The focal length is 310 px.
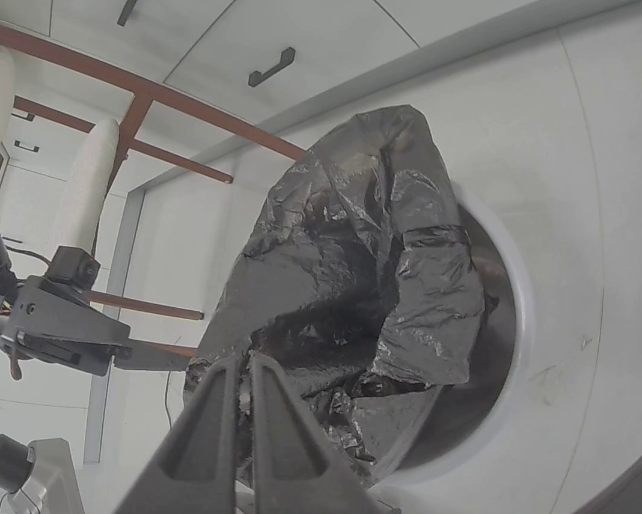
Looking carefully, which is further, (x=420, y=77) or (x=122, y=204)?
(x=122, y=204)

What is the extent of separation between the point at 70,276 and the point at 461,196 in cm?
28.0

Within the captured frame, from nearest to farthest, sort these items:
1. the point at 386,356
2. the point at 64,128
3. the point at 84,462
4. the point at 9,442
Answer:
1. the point at 386,356
2. the point at 9,442
3. the point at 64,128
4. the point at 84,462

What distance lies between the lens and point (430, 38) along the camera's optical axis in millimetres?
334

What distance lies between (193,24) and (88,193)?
26.4 centimetres

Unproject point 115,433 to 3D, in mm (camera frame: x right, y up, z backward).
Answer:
(-932, -920, -1237)

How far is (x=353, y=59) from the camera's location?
1.273ft

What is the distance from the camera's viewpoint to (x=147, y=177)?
1058 millimetres

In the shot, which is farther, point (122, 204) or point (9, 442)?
point (122, 204)

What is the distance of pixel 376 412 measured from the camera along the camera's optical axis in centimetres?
16.3

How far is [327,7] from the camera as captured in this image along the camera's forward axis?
292 millimetres

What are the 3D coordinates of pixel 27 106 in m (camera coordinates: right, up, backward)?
(-0.597, 0.295, -0.405)

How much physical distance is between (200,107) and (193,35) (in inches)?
4.49

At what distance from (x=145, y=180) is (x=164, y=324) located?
1.960ft

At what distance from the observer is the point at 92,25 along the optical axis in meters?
0.28

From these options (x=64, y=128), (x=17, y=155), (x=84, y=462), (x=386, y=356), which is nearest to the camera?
(x=386, y=356)

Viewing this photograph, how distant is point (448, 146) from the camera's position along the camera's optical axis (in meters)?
0.44

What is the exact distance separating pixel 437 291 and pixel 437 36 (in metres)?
0.34

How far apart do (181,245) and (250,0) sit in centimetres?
89.8

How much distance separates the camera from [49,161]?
938mm

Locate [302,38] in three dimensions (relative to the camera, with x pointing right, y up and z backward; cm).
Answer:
(-1.2, 28.1, -34.5)

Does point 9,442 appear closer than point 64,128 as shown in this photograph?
Yes

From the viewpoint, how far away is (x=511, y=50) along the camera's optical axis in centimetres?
37.0
